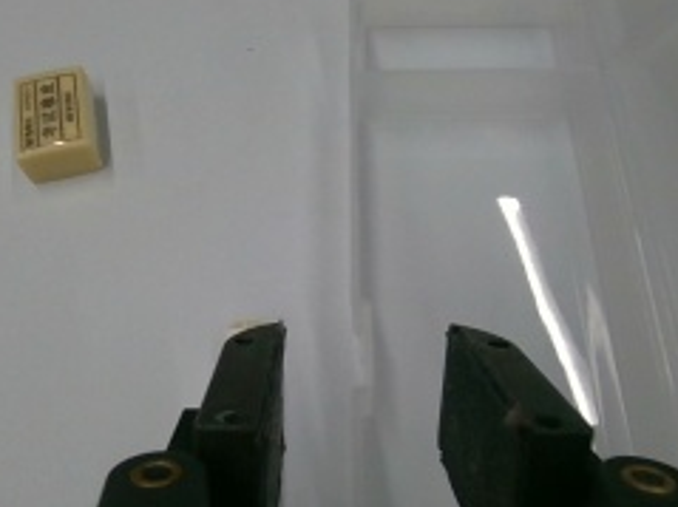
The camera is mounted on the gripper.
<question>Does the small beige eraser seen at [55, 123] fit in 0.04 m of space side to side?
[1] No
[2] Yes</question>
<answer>2</answer>
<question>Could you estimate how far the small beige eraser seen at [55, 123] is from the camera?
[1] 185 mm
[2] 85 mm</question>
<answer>1</answer>
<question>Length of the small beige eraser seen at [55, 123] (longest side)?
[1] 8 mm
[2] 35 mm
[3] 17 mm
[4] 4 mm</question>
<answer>2</answer>
